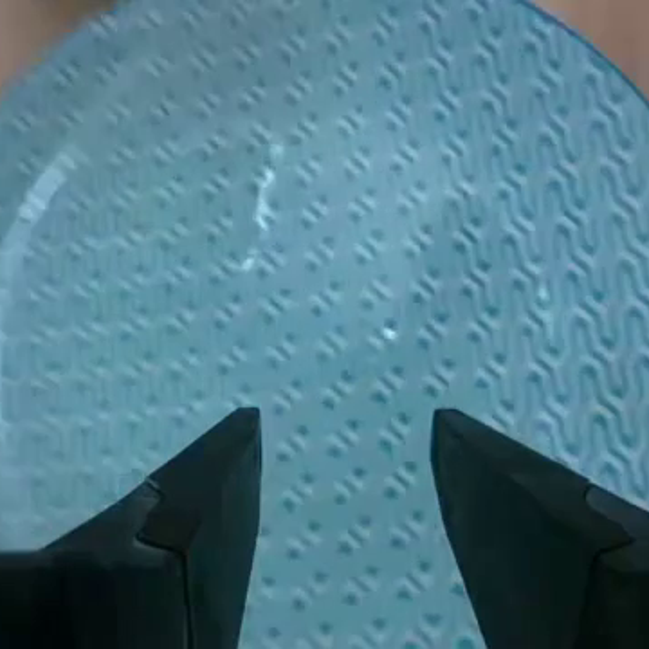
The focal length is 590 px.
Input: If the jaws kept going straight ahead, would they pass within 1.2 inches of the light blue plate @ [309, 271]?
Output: Yes.
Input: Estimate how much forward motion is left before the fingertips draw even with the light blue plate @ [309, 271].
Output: Moving straight along its axis, the tool tip reaches the level of the light blue plate @ [309, 271] after 2.4 inches.
